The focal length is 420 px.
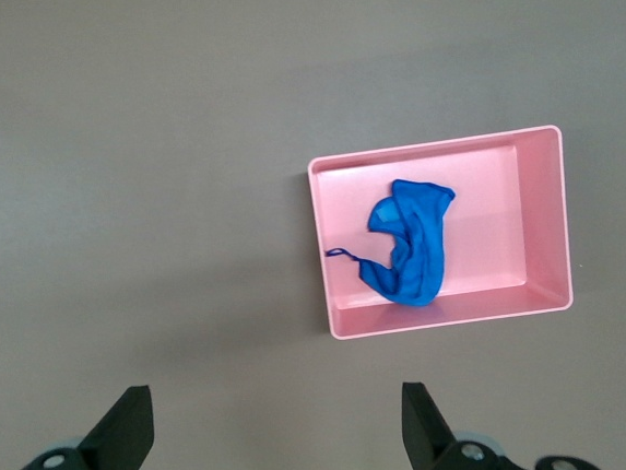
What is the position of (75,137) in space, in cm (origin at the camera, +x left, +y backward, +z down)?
(36.1, -63.3, -14.9)

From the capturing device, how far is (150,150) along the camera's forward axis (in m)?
0.635

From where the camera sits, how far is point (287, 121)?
24.76 inches

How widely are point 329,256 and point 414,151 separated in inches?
7.85

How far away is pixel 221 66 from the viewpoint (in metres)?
0.620

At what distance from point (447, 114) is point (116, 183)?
20.06 inches

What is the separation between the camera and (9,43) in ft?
2.027

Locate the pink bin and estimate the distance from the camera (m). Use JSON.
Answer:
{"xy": [439, 321], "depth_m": 0.577}

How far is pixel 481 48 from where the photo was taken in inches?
24.24

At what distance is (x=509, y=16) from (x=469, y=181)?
9.49 inches

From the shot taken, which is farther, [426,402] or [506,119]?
[506,119]

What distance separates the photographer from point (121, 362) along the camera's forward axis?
0.673 m

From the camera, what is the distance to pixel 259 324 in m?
0.665

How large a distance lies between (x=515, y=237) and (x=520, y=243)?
0.040 feet

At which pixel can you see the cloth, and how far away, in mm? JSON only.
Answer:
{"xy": [412, 248], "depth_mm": 619}

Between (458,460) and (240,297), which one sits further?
(240,297)

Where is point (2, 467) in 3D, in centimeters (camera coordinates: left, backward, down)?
(52.3, -69.6, 39.2)

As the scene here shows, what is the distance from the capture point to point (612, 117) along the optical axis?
0.626 meters
